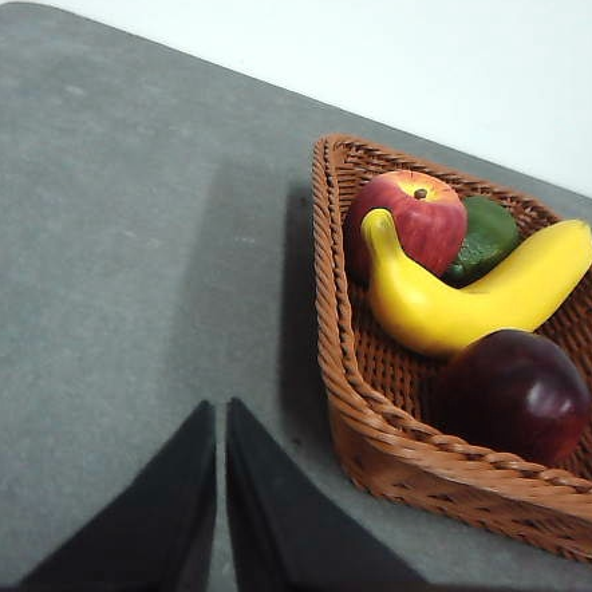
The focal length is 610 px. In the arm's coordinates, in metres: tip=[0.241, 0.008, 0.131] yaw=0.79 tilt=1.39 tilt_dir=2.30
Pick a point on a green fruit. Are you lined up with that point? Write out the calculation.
Green fruit: at (486, 233)
Spot straight below the gripper: below the image
Gap right in the image ≈ 0.187 m
Gap up in the image ≈ 0.253 m
Image right, in the arm's axes = (cos(yaw), sin(yaw)) = (cos(0.79), sin(0.79)) = (0.704, 0.710)
Image up, in the arm's axes = (-sin(yaw), cos(yaw)) = (-0.710, 0.704)
Move = gap right × image right + gap up × image up = 0.187 × (0.704, 0.710) + 0.253 × (-0.710, 0.704) = (-0.048, 0.311) m
New position = tip + move = (0.241, 0.008) + (-0.048, 0.311) = (0.193, 0.319) m
Length of the move = √((-0.048)² + 0.311²) = 0.315 m
Lined up (within 0.02 m)? 0.315 ≥ 0.02, so no
